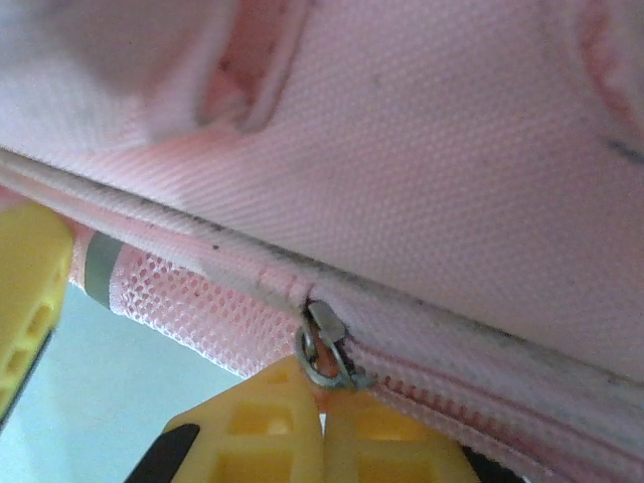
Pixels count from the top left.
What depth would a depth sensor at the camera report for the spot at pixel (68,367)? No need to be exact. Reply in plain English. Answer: Seen from the camera, the spot at pixel (68,367) lies at a depth of 23 centimeters.
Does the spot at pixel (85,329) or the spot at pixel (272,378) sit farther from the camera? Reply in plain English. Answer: Of the spot at pixel (85,329) and the spot at pixel (272,378), the camera is farther from the spot at pixel (85,329).
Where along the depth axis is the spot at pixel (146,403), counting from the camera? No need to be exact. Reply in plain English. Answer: In this image, the depth of the spot at pixel (146,403) is roughly 20 centimeters.
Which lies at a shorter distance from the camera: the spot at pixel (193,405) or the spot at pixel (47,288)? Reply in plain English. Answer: Of the two, the spot at pixel (193,405) and the spot at pixel (47,288), the one nearest the camera is the spot at pixel (47,288).
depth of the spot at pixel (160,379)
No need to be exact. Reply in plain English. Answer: Seen from the camera, the spot at pixel (160,379) lies at a depth of 19 centimeters.
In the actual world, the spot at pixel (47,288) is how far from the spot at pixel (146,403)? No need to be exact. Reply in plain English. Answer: A straight line from the spot at pixel (47,288) to the spot at pixel (146,403) would be 11 centimeters long.
